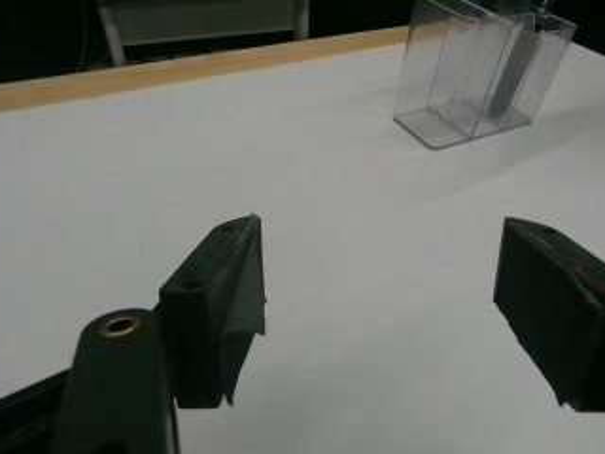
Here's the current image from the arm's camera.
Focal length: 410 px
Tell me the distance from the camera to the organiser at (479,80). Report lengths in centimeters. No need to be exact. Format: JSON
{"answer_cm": 29}
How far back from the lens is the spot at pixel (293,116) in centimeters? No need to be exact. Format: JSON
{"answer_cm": 35}
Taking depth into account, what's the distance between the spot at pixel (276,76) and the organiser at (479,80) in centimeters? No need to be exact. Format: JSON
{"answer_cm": 20}
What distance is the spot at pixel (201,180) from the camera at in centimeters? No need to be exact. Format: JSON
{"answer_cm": 28}
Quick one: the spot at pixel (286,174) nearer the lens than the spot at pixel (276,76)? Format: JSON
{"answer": true}
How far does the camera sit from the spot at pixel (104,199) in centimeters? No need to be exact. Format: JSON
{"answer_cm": 27}
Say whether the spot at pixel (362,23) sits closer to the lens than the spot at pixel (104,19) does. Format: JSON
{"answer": false}
